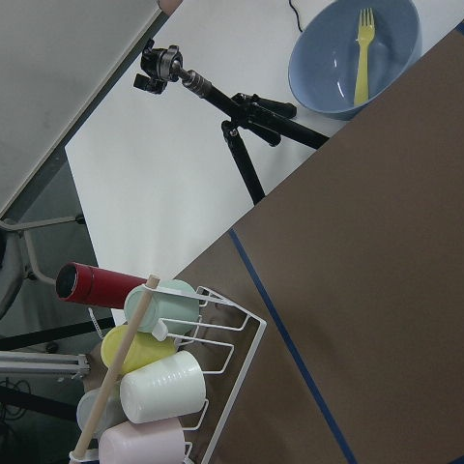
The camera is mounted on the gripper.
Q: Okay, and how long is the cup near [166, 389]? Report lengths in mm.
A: About 99 mm.
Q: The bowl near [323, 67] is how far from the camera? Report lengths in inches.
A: About 28.1 in.
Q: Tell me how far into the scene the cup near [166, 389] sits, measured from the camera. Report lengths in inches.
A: About 20.4 in.
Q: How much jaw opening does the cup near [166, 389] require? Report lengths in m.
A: About 0.065 m.
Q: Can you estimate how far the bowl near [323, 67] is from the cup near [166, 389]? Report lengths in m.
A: About 0.537 m.
